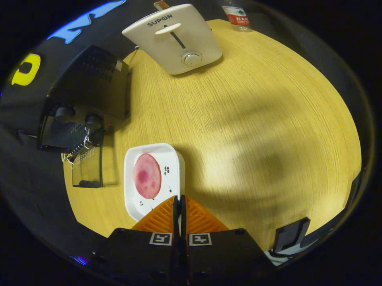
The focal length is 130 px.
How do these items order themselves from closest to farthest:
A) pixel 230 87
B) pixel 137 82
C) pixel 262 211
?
1. pixel 262 211
2. pixel 230 87
3. pixel 137 82

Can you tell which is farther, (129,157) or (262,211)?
(129,157)

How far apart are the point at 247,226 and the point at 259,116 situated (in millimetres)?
175

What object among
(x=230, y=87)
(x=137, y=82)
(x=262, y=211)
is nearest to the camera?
(x=262, y=211)

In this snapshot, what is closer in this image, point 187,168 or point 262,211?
point 262,211

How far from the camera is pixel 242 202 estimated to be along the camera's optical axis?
14.4 centimetres

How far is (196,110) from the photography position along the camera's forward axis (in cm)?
20.4

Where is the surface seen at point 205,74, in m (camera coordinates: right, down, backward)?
(0.030, -0.148, -0.213)

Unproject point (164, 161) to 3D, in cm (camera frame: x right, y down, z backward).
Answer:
(-3.7, 3.1, -18.4)

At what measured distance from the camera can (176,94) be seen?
0.754ft

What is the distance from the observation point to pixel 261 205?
0.435 feet

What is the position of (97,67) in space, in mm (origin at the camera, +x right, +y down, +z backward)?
(-194, -189, -174)

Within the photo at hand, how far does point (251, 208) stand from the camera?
13.7 cm

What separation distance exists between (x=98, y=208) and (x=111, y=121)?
30.9 centimetres

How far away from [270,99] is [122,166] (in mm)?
312

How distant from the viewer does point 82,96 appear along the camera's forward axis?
150mm

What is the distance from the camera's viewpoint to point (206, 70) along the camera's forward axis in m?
0.214

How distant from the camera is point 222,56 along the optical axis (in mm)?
207

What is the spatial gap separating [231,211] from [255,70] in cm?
25.8

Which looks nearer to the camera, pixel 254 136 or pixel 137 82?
pixel 254 136

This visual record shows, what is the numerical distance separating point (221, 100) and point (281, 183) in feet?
0.532

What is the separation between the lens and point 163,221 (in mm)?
87

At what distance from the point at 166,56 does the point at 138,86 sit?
16.2cm
